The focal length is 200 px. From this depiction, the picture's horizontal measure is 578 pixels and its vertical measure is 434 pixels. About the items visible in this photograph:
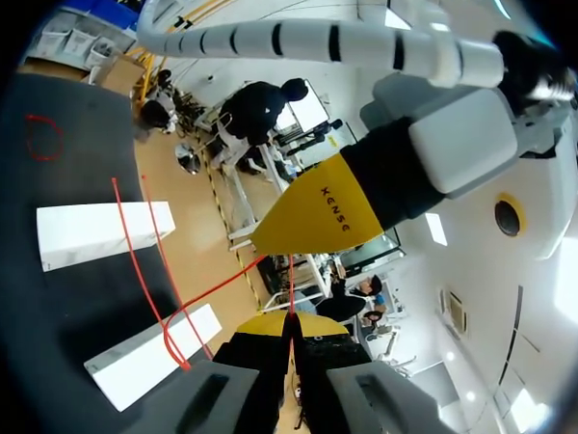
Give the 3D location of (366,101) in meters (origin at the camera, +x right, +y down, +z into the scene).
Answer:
(1.683, -2.546, 3.716)

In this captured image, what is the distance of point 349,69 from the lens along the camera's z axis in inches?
118.44

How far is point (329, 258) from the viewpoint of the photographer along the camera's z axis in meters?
2.051

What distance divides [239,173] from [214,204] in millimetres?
1113

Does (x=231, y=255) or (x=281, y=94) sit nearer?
(x=281, y=94)

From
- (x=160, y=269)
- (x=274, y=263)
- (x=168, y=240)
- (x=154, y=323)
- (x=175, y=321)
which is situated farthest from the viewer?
(x=274, y=263)

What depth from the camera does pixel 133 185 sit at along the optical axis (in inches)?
15.46

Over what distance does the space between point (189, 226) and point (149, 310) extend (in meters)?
1.369

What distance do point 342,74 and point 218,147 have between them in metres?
2.770

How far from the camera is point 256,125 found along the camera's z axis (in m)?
1.485

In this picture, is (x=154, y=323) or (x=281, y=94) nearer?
(x=154, y=323)

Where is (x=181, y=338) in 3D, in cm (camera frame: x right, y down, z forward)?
(-18.0, 19.8, 25.8)

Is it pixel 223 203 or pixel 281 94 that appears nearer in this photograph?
pixel 281 94

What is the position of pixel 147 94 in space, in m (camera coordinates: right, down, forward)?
(-1.338, -1.170, 1.316)

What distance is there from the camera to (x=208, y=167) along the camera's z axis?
2.189 m

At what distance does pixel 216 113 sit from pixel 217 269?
1.981 metres

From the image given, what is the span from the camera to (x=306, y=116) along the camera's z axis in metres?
2.140

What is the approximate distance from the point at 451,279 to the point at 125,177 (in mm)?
4252

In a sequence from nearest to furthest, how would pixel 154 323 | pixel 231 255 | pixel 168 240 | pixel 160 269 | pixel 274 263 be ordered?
pixel 154 323
pixel 160 269
pixel 168 240
pixel 231 255
pixel 274 263

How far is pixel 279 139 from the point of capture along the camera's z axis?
3.030 m

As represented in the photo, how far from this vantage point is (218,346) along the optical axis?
1.228 metres

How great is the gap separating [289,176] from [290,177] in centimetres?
7.4

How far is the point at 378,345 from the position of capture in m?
3.846
